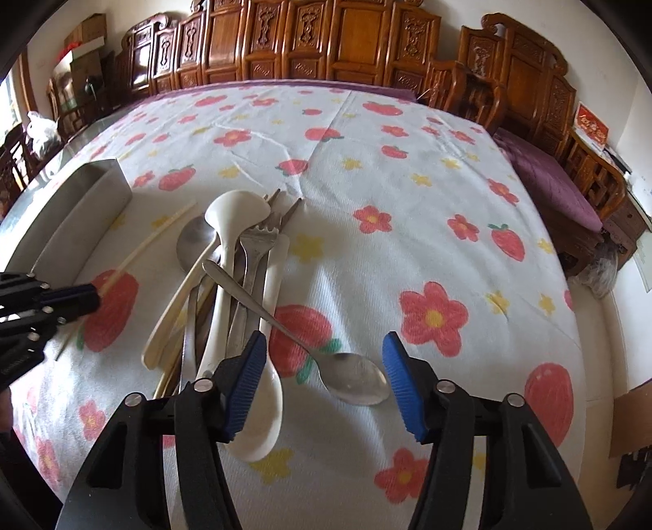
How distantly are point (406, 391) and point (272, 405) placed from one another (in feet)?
0.237

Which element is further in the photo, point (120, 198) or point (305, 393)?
point (120, 198)

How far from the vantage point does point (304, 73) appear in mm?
905

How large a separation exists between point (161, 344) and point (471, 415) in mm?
172

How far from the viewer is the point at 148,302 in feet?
0.517

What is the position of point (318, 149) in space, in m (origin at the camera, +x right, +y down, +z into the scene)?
(-0.007, -0.155, 0.281)

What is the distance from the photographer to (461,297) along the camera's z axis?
173mm

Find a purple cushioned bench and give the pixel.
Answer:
(546, 179)

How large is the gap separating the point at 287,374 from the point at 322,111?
409 millimetres

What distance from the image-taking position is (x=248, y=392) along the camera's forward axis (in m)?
0.085

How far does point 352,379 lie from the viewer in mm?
138

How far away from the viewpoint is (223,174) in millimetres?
247

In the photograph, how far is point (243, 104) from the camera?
39.2 cm

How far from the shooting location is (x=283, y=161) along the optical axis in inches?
10.29

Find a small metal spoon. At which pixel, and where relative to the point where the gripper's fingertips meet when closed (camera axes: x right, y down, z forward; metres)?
(350, 379), offset (0.014, 0.025, 0.009)

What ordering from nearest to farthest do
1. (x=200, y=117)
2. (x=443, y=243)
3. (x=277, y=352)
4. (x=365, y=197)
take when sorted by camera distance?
1. (x=277, y=352)
2. (x=443, y=243)
3. (x=365, y=197)
4. (x=200, y=117)

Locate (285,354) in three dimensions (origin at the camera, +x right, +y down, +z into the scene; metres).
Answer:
(-0.024, 0.048, 0.146)

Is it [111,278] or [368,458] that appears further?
[111,278]

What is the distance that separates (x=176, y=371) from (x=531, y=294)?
29.7 centimetres
